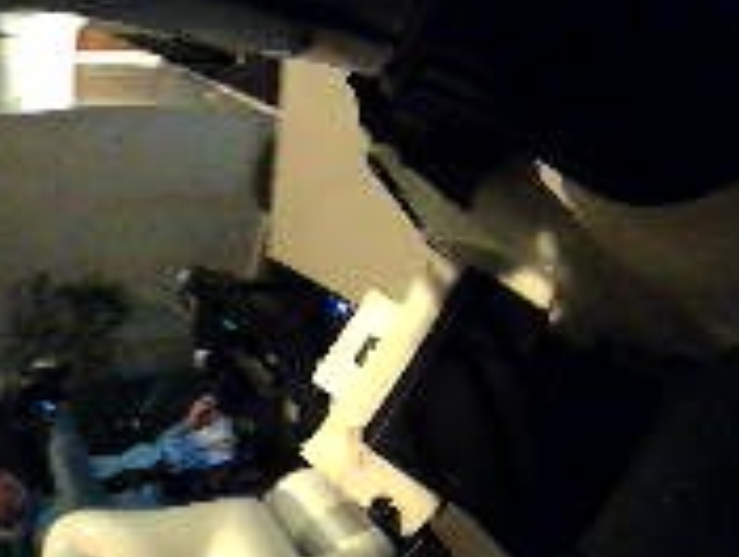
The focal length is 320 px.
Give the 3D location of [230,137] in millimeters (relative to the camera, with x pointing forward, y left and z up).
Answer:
(1663, 755, 842)

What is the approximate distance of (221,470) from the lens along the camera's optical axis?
71.0 cm

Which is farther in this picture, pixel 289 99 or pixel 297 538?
pixel 289 99

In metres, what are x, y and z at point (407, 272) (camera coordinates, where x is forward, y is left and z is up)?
(0.540, -0.063, 0.011)

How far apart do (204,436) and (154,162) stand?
145.2 cm

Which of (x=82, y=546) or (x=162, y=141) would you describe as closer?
(x=82, y=546)

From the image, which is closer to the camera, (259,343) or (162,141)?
(259,343)

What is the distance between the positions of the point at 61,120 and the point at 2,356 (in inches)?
62.05

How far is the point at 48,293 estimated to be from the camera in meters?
1.267

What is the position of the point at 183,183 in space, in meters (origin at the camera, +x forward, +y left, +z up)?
(1.603, 1.023, 0.580)

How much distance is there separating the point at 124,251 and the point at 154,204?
1.115ft

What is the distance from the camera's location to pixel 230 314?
853 mm

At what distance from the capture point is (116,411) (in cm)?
163.6

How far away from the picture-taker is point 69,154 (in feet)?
3.585

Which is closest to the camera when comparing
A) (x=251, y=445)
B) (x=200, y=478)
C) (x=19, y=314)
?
(x=200, y=478)

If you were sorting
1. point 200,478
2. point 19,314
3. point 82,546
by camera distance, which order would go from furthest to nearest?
point 19,314 > point 200,478 > point 82,546

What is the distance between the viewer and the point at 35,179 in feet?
3.313

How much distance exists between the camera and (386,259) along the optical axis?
1.885 ft

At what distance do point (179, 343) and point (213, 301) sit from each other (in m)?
1.631

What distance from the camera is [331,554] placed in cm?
24.3

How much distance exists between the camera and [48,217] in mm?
1130

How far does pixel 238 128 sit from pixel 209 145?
0.199 m

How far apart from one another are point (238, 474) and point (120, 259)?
1.529 metres
